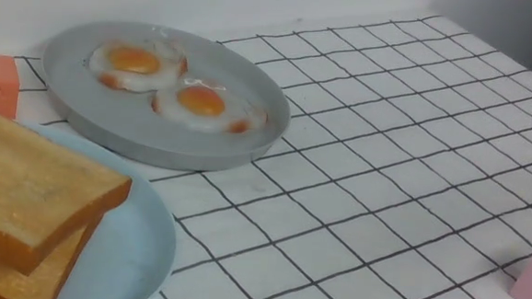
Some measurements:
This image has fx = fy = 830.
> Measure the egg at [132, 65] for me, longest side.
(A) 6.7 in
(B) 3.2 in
(B) 3.2 in
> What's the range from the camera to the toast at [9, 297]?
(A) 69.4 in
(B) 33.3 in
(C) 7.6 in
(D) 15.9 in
(D) 15.9 in
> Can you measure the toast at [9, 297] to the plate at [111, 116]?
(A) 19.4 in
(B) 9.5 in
(B) 9.5 in
